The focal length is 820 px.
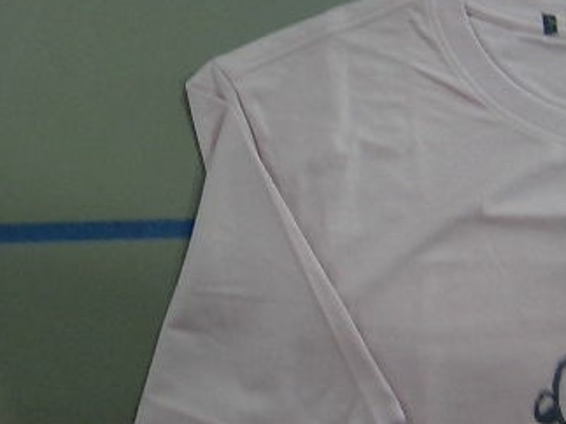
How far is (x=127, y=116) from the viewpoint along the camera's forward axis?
43.1 centimetres

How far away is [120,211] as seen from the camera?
0.42 metres

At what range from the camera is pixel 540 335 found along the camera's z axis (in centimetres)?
43.4

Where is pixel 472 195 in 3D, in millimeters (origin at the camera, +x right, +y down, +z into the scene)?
(99, -9, 445)

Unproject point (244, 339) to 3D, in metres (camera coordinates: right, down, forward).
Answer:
(-0.020, 0.063, 0.414)

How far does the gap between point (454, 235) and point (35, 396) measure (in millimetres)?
228

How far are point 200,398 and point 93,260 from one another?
0.09 meters

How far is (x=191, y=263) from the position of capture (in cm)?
41.9

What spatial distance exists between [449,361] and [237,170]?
0.470ft

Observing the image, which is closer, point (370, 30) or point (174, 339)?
point (174, 339)

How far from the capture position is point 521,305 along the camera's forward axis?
43.6cm

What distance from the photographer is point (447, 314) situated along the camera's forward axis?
430mm

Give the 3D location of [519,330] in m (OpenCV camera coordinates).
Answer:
(0.118, 0.059, 0.433)

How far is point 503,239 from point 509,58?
102 mm

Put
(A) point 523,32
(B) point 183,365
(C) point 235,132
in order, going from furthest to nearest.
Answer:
(A) point 523,32 > (C) point 235,132 > (B) point 183,365

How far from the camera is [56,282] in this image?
0.41 metres

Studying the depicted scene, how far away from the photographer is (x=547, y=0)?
1.558ft

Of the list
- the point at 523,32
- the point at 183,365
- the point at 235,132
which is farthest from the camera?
the point at 523,32

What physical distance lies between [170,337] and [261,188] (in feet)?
0.29

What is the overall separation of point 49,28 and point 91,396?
19.8 centimetres

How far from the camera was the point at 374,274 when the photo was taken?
429 mm

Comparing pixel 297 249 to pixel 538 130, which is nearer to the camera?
pixel 297 249
